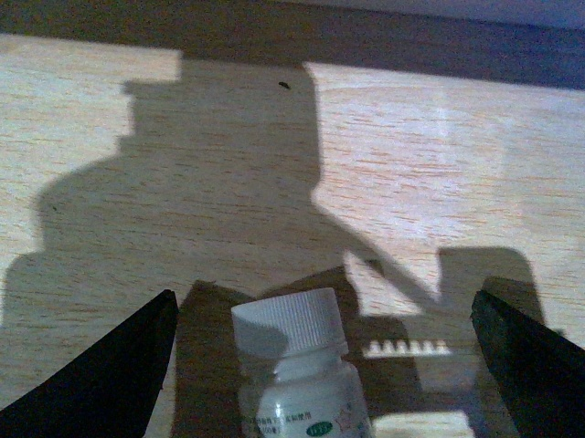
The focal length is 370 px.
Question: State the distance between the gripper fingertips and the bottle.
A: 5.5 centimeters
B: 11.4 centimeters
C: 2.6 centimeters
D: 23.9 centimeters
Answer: C

